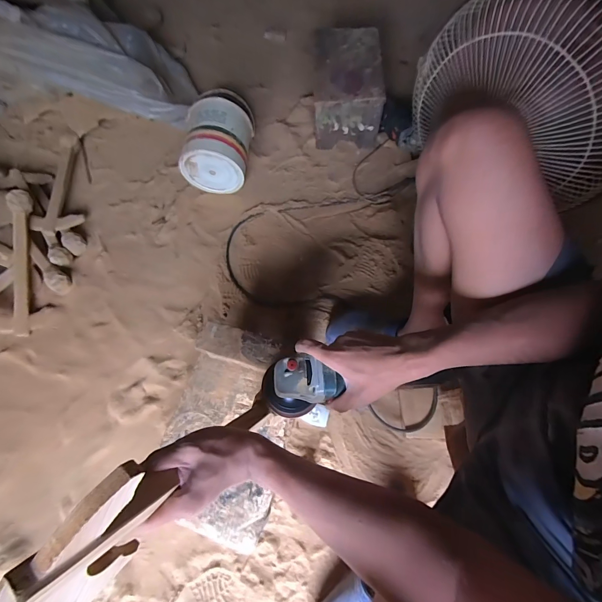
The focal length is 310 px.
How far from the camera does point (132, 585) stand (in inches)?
23.24

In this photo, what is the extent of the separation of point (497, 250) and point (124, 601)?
86.1 cm

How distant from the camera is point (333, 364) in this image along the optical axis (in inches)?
15.83

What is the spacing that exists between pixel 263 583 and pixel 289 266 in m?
0.683

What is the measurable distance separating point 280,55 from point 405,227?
2.704 ft

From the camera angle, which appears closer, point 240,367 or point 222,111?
point 240,367

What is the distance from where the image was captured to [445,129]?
1.201ft

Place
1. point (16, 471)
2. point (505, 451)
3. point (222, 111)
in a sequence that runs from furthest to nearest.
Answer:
point (222, 111) → point (16, 471) → point (505, 451)

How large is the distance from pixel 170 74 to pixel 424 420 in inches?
49.44

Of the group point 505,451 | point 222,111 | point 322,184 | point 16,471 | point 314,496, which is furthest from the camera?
point 322,184

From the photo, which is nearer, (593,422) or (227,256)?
(593,422)

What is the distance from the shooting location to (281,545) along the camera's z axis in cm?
60.5

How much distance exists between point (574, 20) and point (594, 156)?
0.536ft

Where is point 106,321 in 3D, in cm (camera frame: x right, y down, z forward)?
(-49.7, 5.3, 79.8)

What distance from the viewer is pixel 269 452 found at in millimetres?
344

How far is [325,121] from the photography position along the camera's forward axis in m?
0.906

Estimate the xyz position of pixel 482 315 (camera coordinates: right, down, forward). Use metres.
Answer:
(0.222, 0.018, 0.381)

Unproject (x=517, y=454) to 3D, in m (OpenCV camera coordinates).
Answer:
(0.239, 0.170, 0.345)

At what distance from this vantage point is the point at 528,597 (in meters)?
0.234

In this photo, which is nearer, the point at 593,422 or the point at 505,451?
the point at 593,422

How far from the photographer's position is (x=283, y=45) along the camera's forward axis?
1.148m

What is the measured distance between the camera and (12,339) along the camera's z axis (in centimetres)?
77.2

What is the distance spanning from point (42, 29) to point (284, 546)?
54.28 inches
